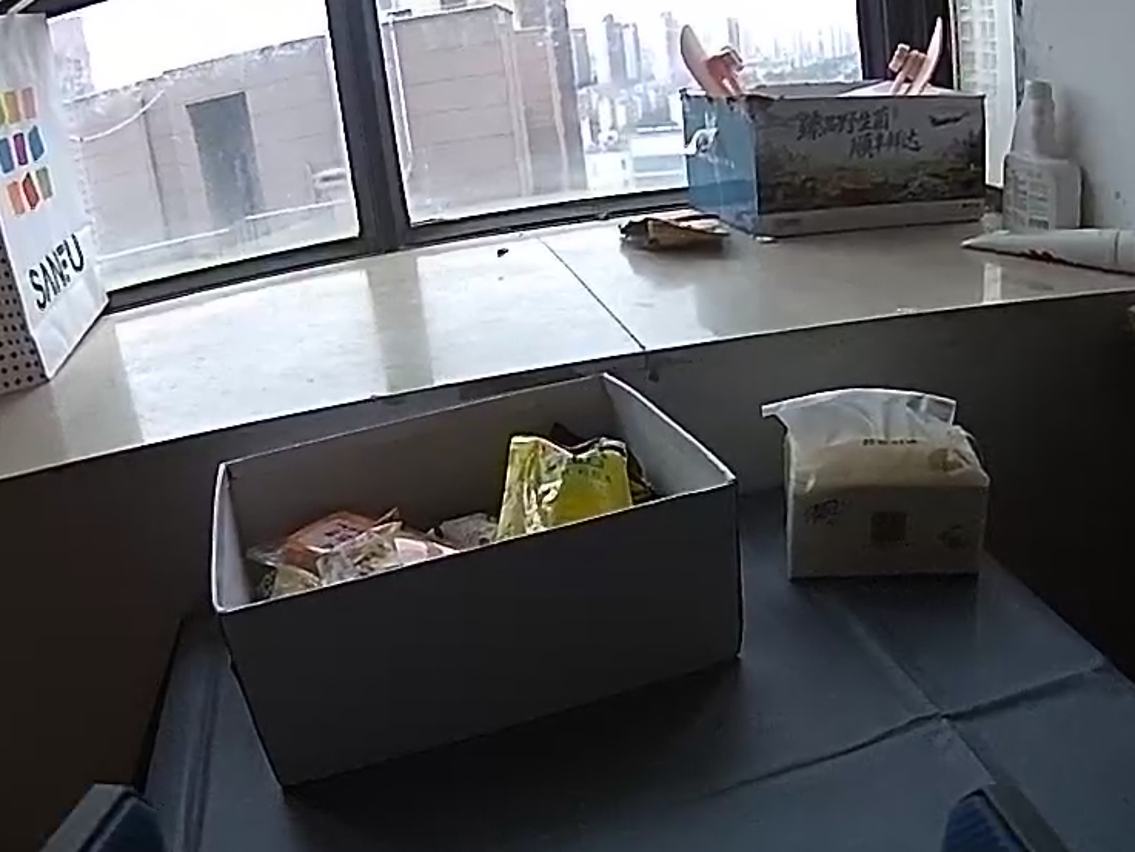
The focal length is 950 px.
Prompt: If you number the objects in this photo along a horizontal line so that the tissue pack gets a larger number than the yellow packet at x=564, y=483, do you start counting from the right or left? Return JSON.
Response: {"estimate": "left"}

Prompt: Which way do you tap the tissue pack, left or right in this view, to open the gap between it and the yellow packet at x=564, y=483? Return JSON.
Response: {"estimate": "right"}

